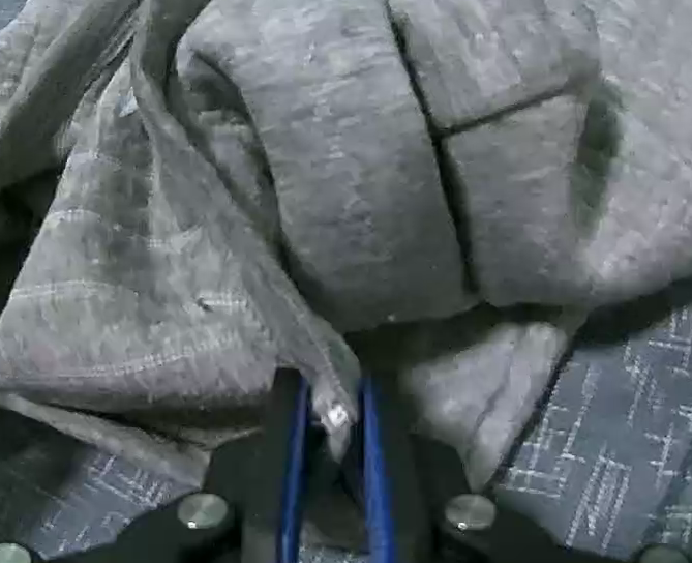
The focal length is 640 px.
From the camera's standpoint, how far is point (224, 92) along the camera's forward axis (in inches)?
4.90

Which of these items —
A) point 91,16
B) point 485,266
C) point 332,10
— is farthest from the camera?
point 91,16

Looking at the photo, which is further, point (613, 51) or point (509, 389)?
point (613, 51)

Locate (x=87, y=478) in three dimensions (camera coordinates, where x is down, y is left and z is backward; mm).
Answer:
(60, 76, -171)

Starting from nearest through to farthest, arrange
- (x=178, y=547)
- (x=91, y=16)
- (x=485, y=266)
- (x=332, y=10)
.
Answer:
(x=178, y=547) < (x=332, y=10) < (x=485, y=266) < (x=91, y=16)

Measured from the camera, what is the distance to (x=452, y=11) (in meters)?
0.118

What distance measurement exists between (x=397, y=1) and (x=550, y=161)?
0.149 ft

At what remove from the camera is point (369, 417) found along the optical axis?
0.106 metres

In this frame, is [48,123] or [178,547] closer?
[178,547]

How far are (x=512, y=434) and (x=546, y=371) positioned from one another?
0.058 ft

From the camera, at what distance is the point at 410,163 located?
0.117 meters

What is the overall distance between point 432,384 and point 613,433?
0.048 m

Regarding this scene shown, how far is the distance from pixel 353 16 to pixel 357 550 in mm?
119

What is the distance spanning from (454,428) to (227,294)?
0.062 m

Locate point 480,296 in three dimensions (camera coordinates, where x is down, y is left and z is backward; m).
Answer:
(0.004, -0.031, -0.143)

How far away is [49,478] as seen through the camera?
0.571 ft

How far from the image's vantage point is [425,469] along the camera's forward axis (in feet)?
0.306

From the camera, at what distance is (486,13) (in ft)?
0.387

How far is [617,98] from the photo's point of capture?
17.0 cm

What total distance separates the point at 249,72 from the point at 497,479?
4.28 inches

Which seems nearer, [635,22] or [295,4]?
[295,4]

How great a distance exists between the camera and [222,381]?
136 mm

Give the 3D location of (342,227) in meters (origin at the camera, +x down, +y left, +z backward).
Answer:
(-0.010, 0.001, -0.122)
